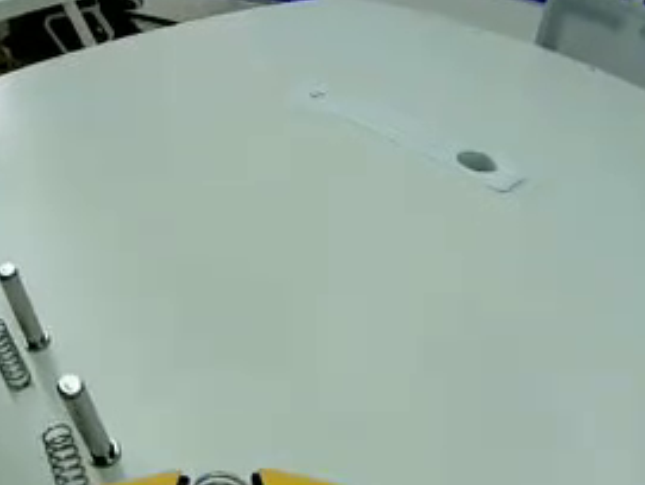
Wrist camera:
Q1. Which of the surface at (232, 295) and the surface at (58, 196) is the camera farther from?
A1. The surface at (58, 196) is further away.

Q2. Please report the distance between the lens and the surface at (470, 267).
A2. Its depth is about 338 mm.

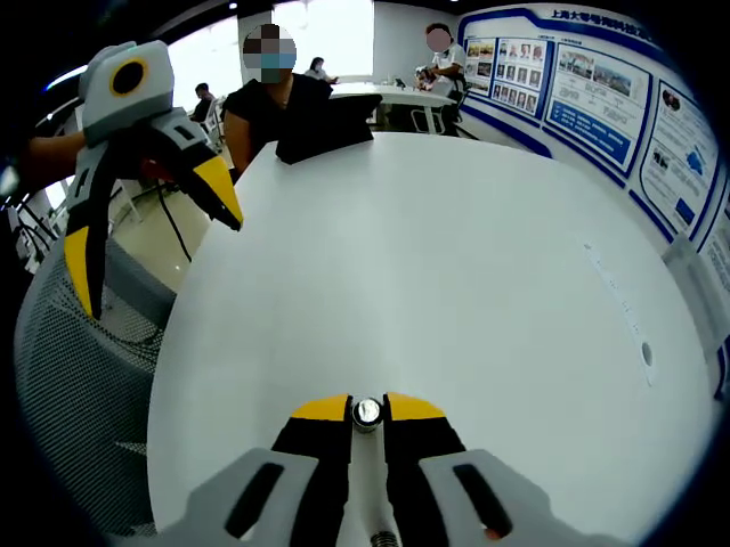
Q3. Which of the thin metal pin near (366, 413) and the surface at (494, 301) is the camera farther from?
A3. The surface at (494, 301) is further away.

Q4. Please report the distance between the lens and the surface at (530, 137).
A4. Its depth is about 1898 mm.

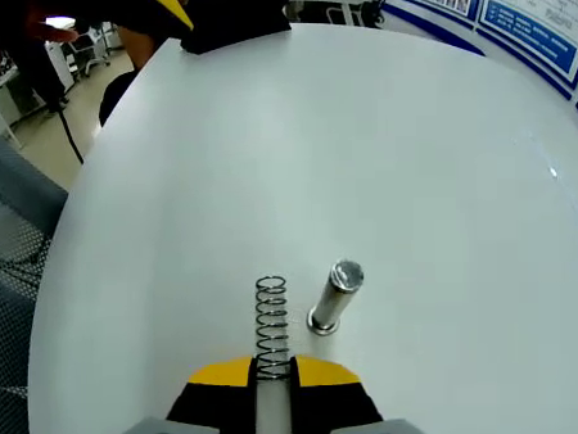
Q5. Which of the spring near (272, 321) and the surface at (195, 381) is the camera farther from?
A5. The spring near (272, 321) is further away.

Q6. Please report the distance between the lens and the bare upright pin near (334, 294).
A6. Its depth is about 89 mm.

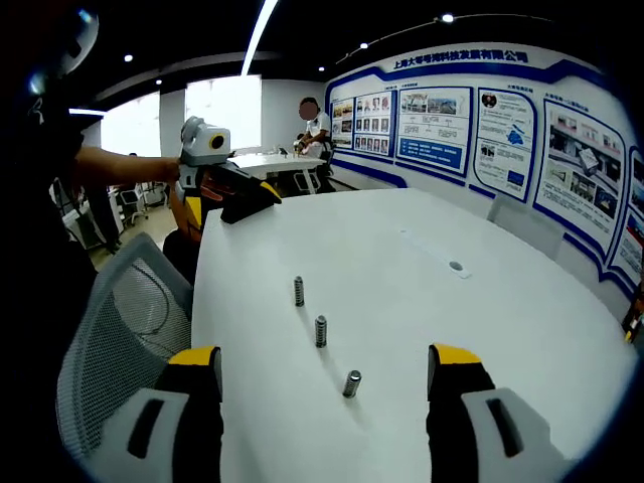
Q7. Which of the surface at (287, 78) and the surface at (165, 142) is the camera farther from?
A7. The surface at (287, 78) is further away.

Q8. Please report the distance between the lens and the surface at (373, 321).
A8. Its depth is about 329 mm.

